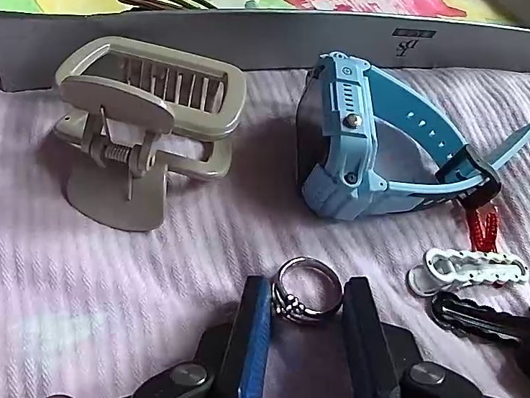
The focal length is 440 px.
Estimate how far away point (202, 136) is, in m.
0.12
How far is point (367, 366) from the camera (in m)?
0.08
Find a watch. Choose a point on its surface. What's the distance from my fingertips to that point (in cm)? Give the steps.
Where the fingertips would meet: pixel (305, 295), depth ~ 13.1 cm
Watch: pixel (346, 101), depth ~ 13.6 cm
Ahead = object depth - fingertip depth = 13.6 - 13.1 = 0.5 cm
Right of the fingertips ~ 1.3 cm
Down from the fingertips ~ -5.9 cm
Distance = sqrt(ahead**2 + right**2 + down**2) = sqrt(0.5**2 + 1.3**2 + (-5.9)**2) = 6.1 cm
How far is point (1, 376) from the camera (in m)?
0.07
